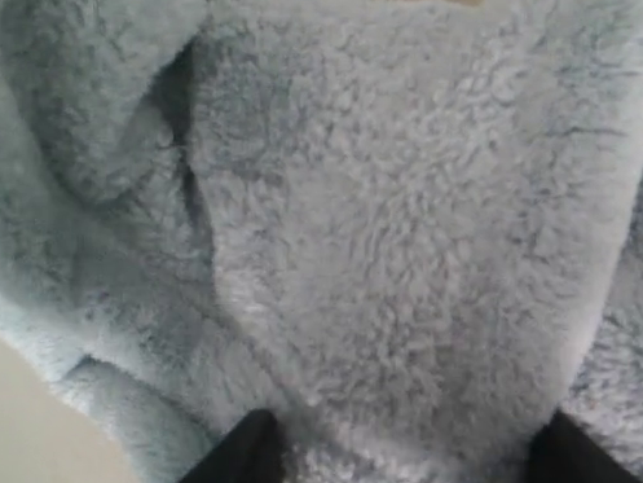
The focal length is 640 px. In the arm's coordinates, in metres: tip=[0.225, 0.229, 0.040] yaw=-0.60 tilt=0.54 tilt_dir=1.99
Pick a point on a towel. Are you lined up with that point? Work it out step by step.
Towel: pixel (404, 225)
Spot straight below the gripper: (397, 452)
Offset right in the image ~ 0.006 m
Offset up in the image ~ 0.043 m
Image right, in the arm's axes = (cos(yaw), sin(yaw)) = (cos(-0.60), sin(-0.60)) = (0.825, -0.565)
Image up, in the arm's axes = (-sin(yaw), cos(yaw)) = (0.565, 0.825)
Move = offset right * image right + offset up * image up = 0.006 * (0.825, -0.565) + 0.043 * (0.565, 0.825) = (0.029, 0.032) m
Goal = tip + move = (0.225, 0.229) + (0.029, 0.032) = (0.254, 0.261) m
Length of the move = sqrt(0.029**2 + 0.032**2) = 0.043 m
Lined up (within 0.02 m)? 0.043 >= 0.02, so no
